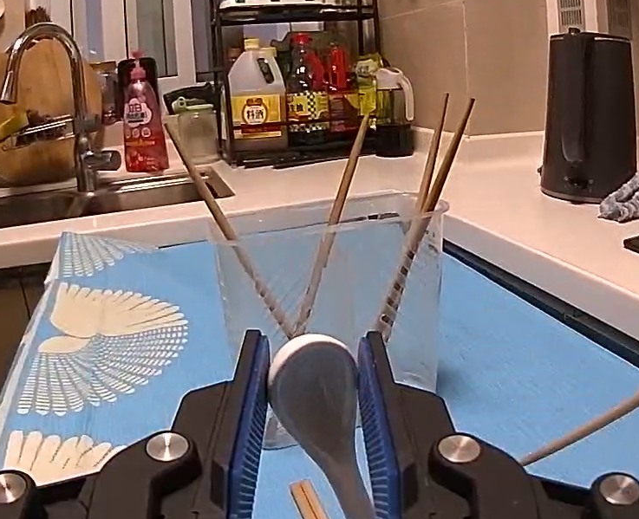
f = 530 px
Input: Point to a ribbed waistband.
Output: Not visible.
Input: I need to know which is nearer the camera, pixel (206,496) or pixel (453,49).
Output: pixel (206,496)
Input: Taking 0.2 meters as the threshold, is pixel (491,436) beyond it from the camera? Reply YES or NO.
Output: YES.
